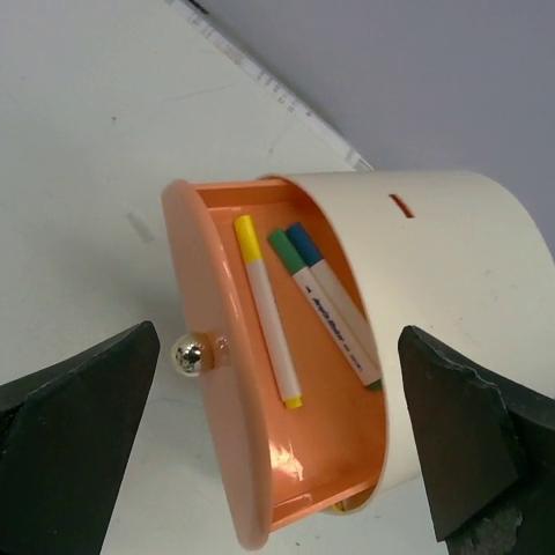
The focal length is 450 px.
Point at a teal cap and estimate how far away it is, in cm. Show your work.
Position in the image: (279, 242)
Endpoints: (273, 232), (298, 269)
Span in the image = sqrt((298 - 273)^2 + (269 - 232)^2) = 45 px
Actual span: about 3.0 cm
Depth = focal length * actual span / span in the image = 450 * 3.0 / 45 = 30.0 cm
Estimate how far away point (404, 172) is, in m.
0.33
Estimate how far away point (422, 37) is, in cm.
46.2
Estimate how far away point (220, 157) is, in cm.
50.7
